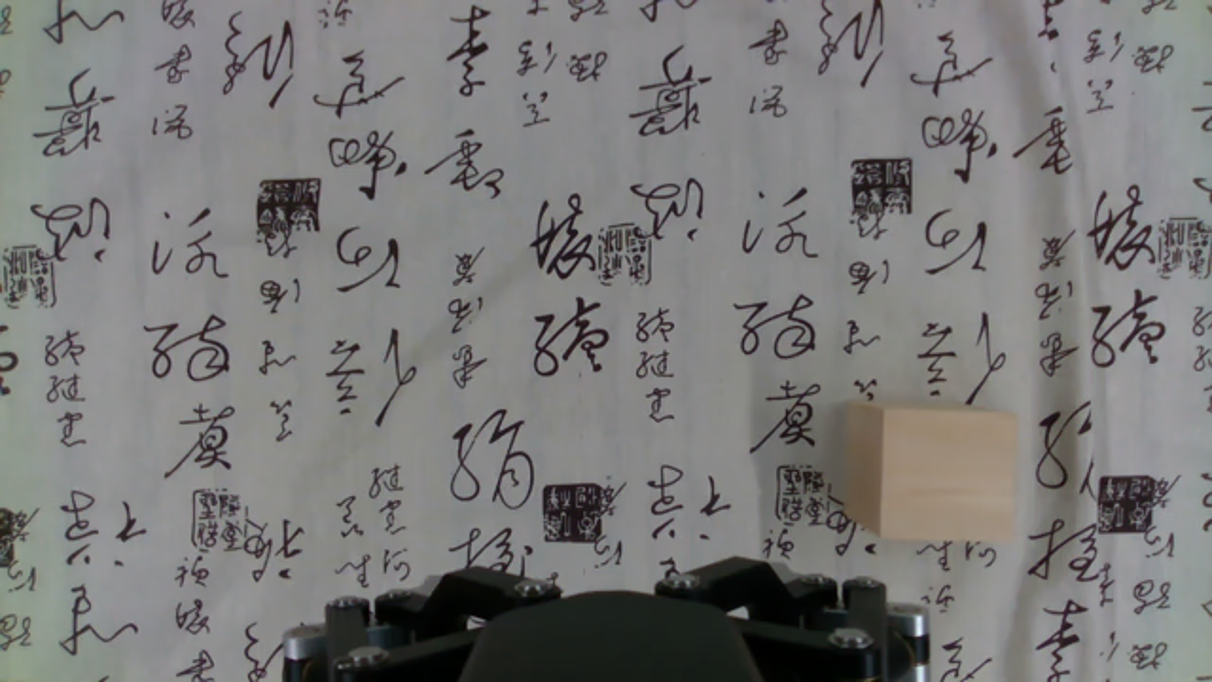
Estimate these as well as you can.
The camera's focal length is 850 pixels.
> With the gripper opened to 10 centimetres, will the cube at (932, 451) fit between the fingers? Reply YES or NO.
YES
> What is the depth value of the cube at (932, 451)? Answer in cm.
Maybe 38.6 centimetres.
